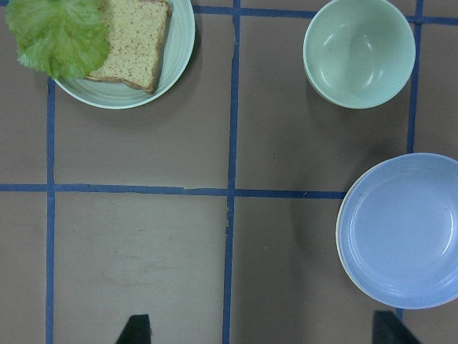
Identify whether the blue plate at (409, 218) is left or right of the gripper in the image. Right.
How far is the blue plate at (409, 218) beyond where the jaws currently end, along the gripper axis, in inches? Approximately 13 inches.
